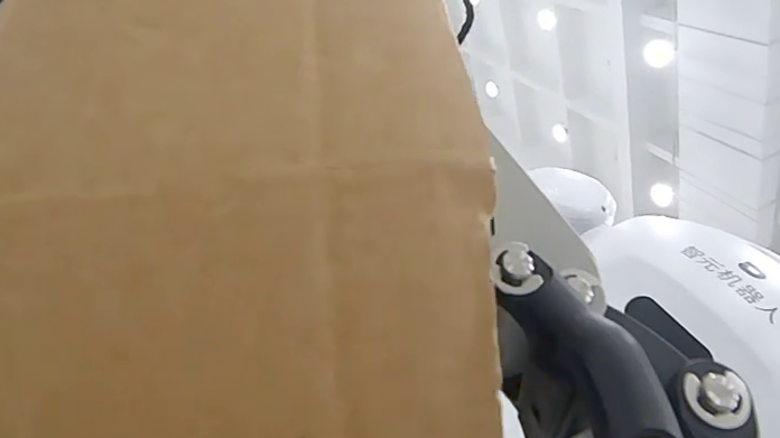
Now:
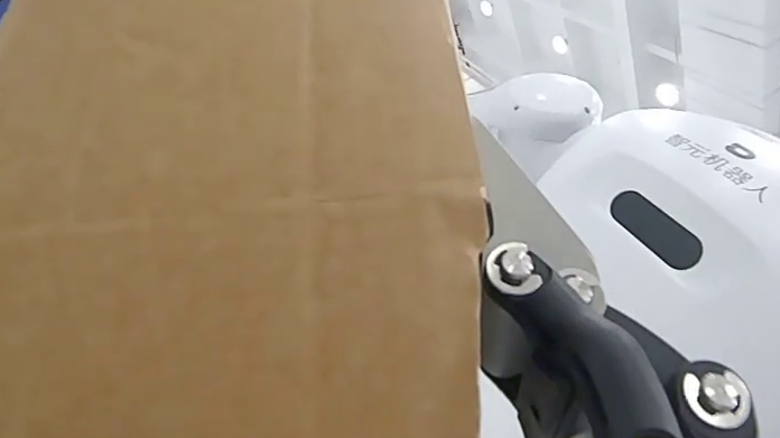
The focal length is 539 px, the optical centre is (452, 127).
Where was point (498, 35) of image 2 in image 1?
[500, 115]
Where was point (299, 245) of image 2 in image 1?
moved
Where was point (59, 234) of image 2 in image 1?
moved
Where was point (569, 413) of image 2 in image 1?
on the gripper
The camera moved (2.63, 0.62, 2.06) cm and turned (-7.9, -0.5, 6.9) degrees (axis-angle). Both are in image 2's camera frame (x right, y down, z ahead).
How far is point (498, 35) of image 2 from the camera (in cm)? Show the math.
Match in image 1: (500, 115)
Lens distortion: small
Without the rotation = (500, 115) rotated by (7.9, 0.5, -6.9) degrees = (499, 34)
Shift in x = 499 - 498 = 1 px, too small to triangulate
Depth ≈ 889.4 cm
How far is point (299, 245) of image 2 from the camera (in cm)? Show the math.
Match in image 1: it moved, so can't triangulate
Depth ≈ 6.4 cm
